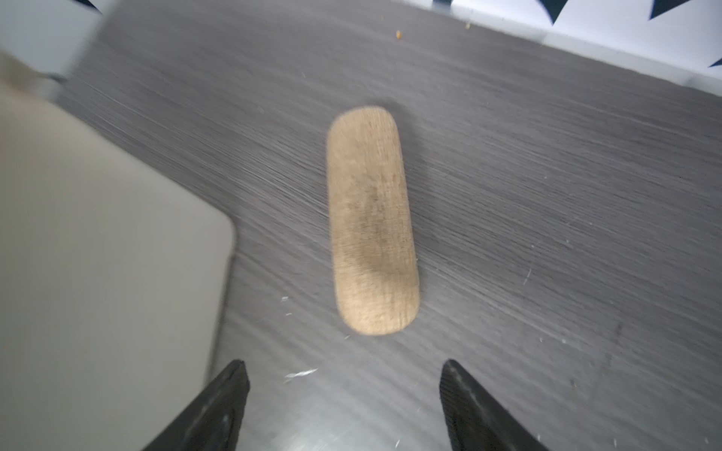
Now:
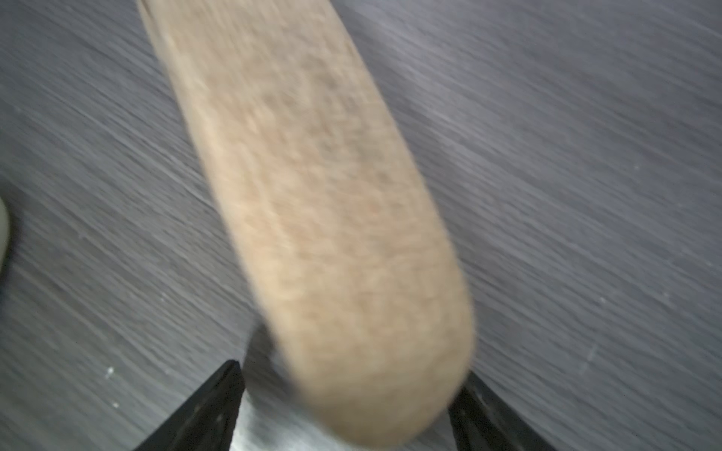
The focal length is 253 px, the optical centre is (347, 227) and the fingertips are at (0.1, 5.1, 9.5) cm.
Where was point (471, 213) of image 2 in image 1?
[458, 208]
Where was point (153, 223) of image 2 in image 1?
[300, 227]
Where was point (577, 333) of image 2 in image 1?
[520, 264]
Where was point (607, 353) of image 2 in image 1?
[537, 273]
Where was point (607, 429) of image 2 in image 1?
[540, 311]
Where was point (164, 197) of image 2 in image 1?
[304, 214]
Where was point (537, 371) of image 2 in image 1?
[500, 284]
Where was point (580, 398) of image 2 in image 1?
[525, 297]
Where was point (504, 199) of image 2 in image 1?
[475, 199]
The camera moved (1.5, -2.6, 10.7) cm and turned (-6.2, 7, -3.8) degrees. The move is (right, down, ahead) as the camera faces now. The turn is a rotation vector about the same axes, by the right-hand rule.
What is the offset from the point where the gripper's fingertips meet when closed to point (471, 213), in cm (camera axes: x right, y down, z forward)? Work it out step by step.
In image 1: (458, 208)
Lens distortion: small
With the camera's turn undone = (458, 208) rotated by (6.2, -7, 3.8) degrees = (426, 188)
Parallax in x = 426 - 471 = -45 px
Pixels from centre = 426 - 347 = 79 px
Depth = (focal length * move right - pixels from centre * move ahead) / parallax = (253 * 1.5 - 79 * 10.7) / (-45) = (379.5 - 845.3) / (-45) = -465.8 / (-45) = 10.4 cm
Right of the camera = (x - centre x) * depth / focal length = (471 - 347) * 10.4 / 253 = 5.1 cm
Down from the camera = (y - centre y) * depth / focal length = (213 - 227) * 10.4 / 253 = -0.6 cm
Offset = (right, down, depth) - fingertips = (5.1, -0.6, 10.4) - (0.1, 5.1, 9.5) = (5.0, -5.7, 0.9) cm
Would closing now pinch that exact spot? no
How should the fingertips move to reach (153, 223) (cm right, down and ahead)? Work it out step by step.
In image 1: (300, 227)
Lens distortion: small
With the camera's turn undone = (300, 227) rotated by (6.2, -7, 3.8) degrees = (268, 195)
Parallax in x = 268 - 153 = 115 px
Pixels from centre = 268 - 347 = -79 px
Depth = (focal length * move right - pixels from centre * move ahead) / parallax = (253 * 1.5 - (-79) * 10.7) / 115 = (379.5 - (-845.3)) / 115 = 1224.8 / 115 = 10.7 cm
Right of the camera = (x - centre x) * depth / focal length = (153 - 347) * 10.7 / 253 = -8.2 cm
Down from the camera = (y - centre y) * depth / focal length = (223 - 227) * 10.7 / 253 = -0.2 cm
Offset = (right, down, depth) - fingertips = (-8.2, -0.2, 10.7) - (0.1, 5.1, 9.5) = (-8.3, -5.3, 1.2) cm
Would closing now pinch that exact spot? no
